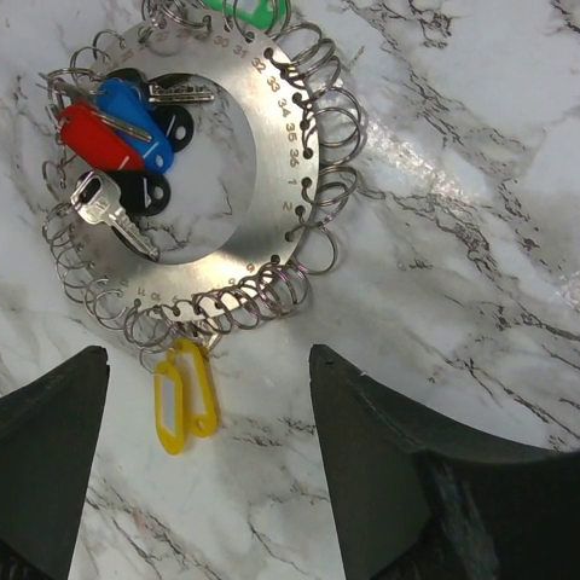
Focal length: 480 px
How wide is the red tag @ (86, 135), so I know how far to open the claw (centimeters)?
2.1 centimeters
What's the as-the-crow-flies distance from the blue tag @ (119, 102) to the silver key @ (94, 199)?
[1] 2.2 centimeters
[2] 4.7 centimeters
[2] 4.7 centimeters
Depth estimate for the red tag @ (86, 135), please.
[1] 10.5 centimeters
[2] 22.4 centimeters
[2] 22.4 centimeters
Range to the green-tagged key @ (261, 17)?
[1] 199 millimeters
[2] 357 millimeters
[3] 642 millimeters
[1] 199 millimeters
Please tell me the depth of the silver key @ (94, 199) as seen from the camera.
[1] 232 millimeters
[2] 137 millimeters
[1] 232 millimeters
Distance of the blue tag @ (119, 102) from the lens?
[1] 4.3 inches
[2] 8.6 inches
[2] 8.6 inches
